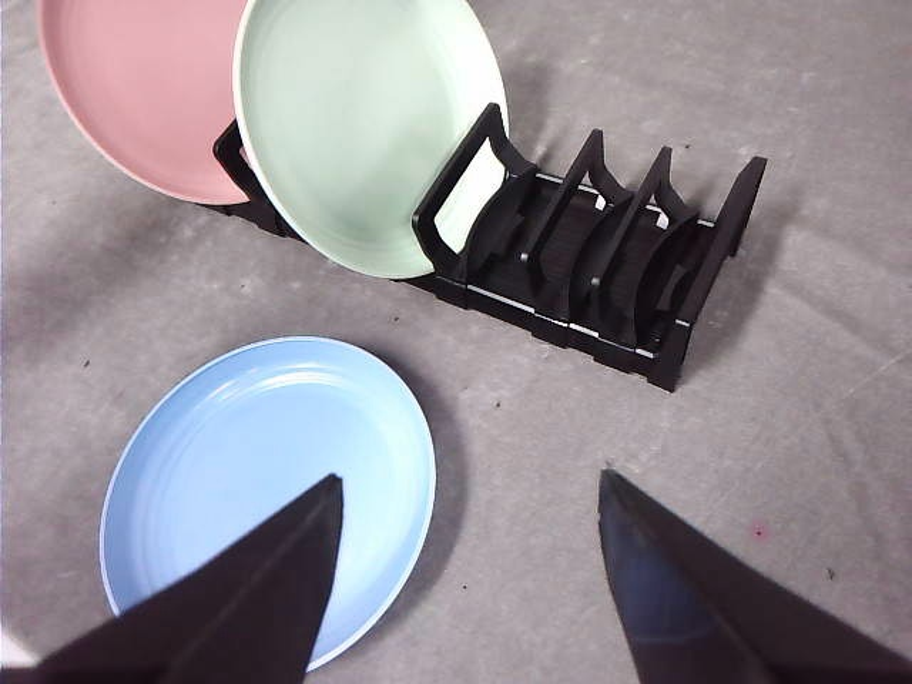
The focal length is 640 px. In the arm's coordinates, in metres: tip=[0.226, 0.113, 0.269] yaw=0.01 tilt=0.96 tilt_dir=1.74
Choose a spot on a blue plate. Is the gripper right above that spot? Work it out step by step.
Blue plate: pixel (272, 472)
Spot straight below the gripper: (566, 659)
Error right in the image ≈ -0.170 m
Error up in the image ≈ 0.103 m
Image right, in the arm's axes = (cos(yaw), sin(yaw)) = (cos(0.01), sin(0.01)) = (1.000, 0.010)
Image up, in the arm's axes = (-sin(yaw), cos(yaw)) = (-0.010, 1.000)
Move = error right × image right + error up × image up = -0.170 × (1.000, 0.010) + 0.103 × (-0.010, 1.000) = (-0.171, 0.101) m
Goal = tip + move = (0.226, 0.113) + (-0.171, 0.101) = (0.055, 0.214) m
Length of the move = √((-0.171)² + 0.101²) = 0.199 m
Lined up (within 0.02 m)? 0.199 ≥ 0.02, so no
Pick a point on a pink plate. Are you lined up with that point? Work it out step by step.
Pink plate: pixel (130, 86)
Spot straight below the gripper: (566, 659)
Error right in the image ≈ -0.263 m
Error up in the image ≈ 0.341 m
Image right, in the arm's axes = (cos(yaw), sin(yaw)) = (cos(0.01), sin(0.01)) = (1.000, 0.010)
Image up, in the arm's axes = (-sin(yaw), cos(yaw)) = (-0.010, 1.000)
Move = error right × image right + error up × image up = -0.263 × (1.000, 0.010) + 0.341 × (-0.010, 1.000) = (-0.266, 0.338) m
Goal = tip + move = (0.226, 0.113) + (-0.266, 0.338) = (-0.040, 0.451) m
Length of the move = √((-0.266)² + 0.338²) = 0.430 m
Lined up (within 0.02 m)? 0.430 ≥ 0.02, so no
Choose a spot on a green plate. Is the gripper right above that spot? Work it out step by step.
Green plate: pixel (364, 128)
Spot straight below the gripper: (566, 659)
Error right in the image ≈ -0.098 m
Error up in the image ≈ 0.289 m
Image right, in the arm's axes = (cos(yaw), sin(yaw)) = (cos(0.01), sin(0.01)) = (1.000, 0.010)
Image up, in the arm's axes = (-sin(yaw), cos(yaw)) = (-0.010, 1.000)
Move = error right × image right + error up × image up = -0.098 × (1.000, 0.010) + 0.289 × (-0.010, 1.000) = (-0.101, 0.288) m
Goal = tip + move = (0.226, 0.113) + (-0.101, 0.288) = (0.125, 0.401) m
Length of the move = √((-0.101)² + 0.288²) = 0.305 m
Lined up (within 0.02 m)? 0.305 ≥ 0.02, so no
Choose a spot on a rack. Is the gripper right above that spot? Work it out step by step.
Rack: pixel (570, 257)
Spot straight below the gripper: (566, 659)
Error right in the image ≈ 0.021 m
Error up in the image ≈ 0.229 m
Image right, in the arm's axes = (cos(yaw), sin(yaw)) = (cos(0.01), sin(0.01)) = (1.000, 0.010)
Image up, in the arm's axes = (-sin(yaw), cos(yaw)) = (-0.010, 1.000)
Move = error right × image right + error up × image up = 0.021 × (1.000, 0.010) + 0.229 × (-0.010, 1.000) = (0.019, 0.229) m
Goal = tip + move = (0.226, 0.113) + (0.019, 0.229) = (0.245, 0.342) m
Length of the move = √(0.019² + 0.229²) = 0.230 m
Lined up (within 0.02 m)? 0.230 ≥ 0.02, so no
